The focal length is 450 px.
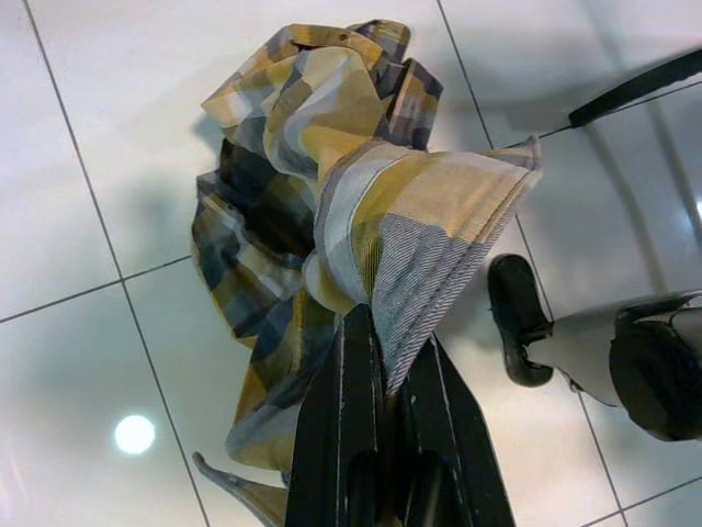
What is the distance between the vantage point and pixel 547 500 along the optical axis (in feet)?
2.145

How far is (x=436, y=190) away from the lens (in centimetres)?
8.9

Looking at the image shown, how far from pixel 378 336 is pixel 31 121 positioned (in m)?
0.758

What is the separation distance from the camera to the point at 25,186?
2.062ft

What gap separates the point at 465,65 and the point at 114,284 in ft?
2.036

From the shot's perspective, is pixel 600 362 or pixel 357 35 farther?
pixel 357 35

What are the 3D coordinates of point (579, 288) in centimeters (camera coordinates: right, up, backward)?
(34.2, -3.7, -67.6)

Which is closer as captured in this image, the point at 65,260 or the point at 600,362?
the point at 600,362

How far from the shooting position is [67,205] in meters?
0.634

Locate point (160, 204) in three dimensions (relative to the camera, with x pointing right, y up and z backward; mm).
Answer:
(-284, 86, -644)

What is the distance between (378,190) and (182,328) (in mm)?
602

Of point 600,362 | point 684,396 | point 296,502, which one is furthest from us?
point 600,362

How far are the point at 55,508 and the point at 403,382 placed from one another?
75.2 centimetres

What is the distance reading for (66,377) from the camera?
623 mm

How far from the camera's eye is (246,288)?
0.595 m

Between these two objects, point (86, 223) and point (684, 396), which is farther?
point (86, 223)

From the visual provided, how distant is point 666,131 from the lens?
27.70 inches

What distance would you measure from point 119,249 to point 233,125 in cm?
25.5

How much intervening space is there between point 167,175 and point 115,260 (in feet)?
0.472

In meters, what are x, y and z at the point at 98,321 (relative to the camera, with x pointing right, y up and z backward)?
(-0.369, -0.081, -0.632)

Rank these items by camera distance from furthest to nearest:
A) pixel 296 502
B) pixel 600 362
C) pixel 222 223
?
1. pixel 222 223
2. pixel 600 362
3. pixel 296 502

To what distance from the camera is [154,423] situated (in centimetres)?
62.9

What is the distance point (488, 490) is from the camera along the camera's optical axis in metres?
0.064
